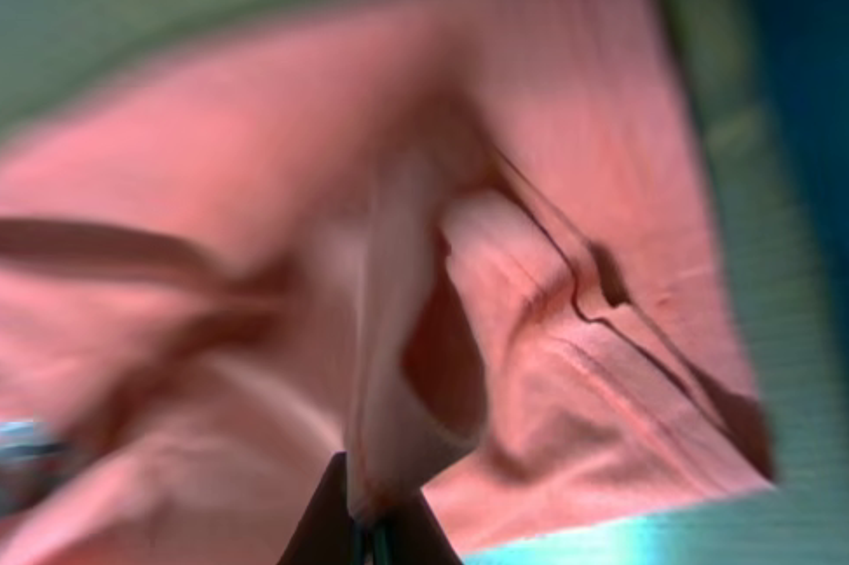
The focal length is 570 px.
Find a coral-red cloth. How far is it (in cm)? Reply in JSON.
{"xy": [346, 239], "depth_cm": 20.6}
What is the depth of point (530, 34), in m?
0.17
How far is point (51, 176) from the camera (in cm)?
24.4
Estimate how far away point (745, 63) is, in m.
0.16
